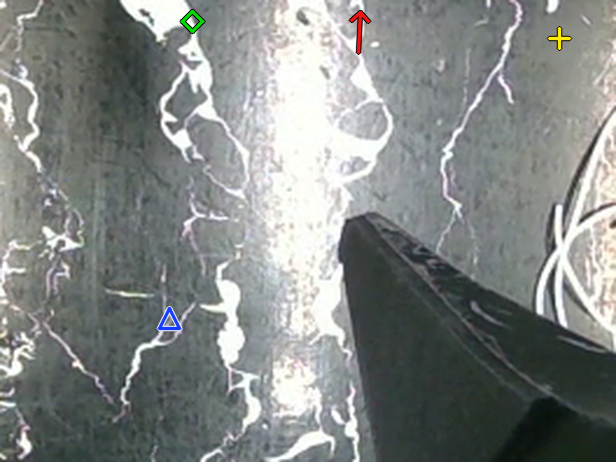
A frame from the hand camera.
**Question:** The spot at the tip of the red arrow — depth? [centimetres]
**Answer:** Around 28.7 centimeters.

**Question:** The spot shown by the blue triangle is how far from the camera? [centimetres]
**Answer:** Around 30.3 centimeters.

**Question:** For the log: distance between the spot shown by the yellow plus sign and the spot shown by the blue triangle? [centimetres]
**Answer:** Around 15.7 centimeters.

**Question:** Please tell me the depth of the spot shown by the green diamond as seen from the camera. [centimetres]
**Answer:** Around 27.7 centimeters.

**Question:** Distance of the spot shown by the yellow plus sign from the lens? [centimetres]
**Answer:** Around 30.2 centimeters.

